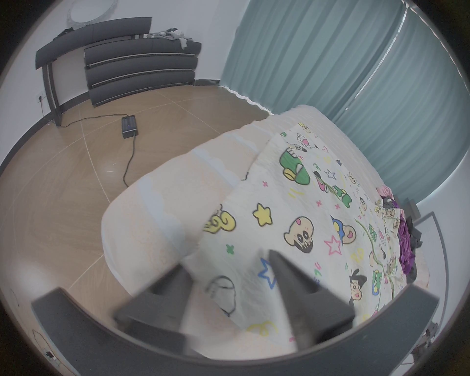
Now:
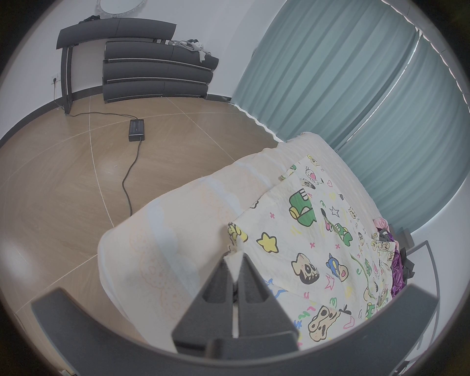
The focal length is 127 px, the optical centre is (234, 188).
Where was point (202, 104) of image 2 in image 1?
[191, 90]
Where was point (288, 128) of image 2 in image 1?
[283, 104]
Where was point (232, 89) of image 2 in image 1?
[219, 71]
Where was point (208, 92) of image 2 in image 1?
[196, 77]
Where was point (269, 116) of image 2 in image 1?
[261, 94]
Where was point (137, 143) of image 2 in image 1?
[131, 139]
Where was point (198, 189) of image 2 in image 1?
[185, 158]
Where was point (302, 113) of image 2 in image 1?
[294, 87]
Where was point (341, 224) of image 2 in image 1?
[339, 187]
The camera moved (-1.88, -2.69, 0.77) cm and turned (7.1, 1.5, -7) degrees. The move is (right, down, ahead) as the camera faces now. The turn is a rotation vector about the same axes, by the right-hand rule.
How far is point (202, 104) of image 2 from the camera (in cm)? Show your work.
In image 1: (191, 90)
Lens distortion: too large to triangulate
Estimated depth ≈ 133.4 cm
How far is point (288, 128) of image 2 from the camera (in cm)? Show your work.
In image 1: (283, 104)
Lens distortion: too large to triangulate
Estimated depth ≈ 148.7 cm
